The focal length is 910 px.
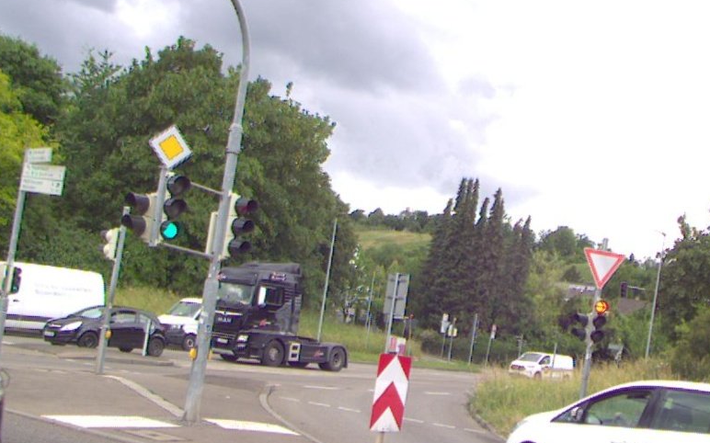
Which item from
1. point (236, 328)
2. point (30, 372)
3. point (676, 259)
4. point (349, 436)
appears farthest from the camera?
point (676, 259)

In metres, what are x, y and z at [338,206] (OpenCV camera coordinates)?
(-1.22, -1.12, 75.11)

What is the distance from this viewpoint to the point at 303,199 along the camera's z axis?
65.7 m

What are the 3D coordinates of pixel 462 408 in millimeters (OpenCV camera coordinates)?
(2967, 4958, 24564)

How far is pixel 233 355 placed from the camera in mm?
33041

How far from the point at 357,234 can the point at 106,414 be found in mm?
61427

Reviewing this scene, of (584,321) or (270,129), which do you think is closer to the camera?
(270,129)

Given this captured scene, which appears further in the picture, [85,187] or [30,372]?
[85,187]

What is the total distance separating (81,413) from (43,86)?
59.4 m

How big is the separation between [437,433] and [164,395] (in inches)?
214

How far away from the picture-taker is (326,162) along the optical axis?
66795 mm

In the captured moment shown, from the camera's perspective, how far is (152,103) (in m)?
58.2

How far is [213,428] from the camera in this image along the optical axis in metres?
12.3

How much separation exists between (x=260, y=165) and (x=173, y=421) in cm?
5007

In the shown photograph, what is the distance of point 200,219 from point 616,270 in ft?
137

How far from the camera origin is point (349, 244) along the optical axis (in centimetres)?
7292

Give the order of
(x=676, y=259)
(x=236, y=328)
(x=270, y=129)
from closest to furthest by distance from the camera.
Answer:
1. (x=236, y=328)
2. (x=676, y=259)
3. (x=270, y=129)

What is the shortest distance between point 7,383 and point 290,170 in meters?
59.9

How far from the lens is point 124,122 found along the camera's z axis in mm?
59336

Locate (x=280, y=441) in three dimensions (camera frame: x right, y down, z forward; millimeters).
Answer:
(-981, 2785, 11858)

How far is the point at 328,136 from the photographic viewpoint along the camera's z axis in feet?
211

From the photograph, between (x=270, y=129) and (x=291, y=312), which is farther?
(x=270, y=129)

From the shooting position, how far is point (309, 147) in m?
62.4
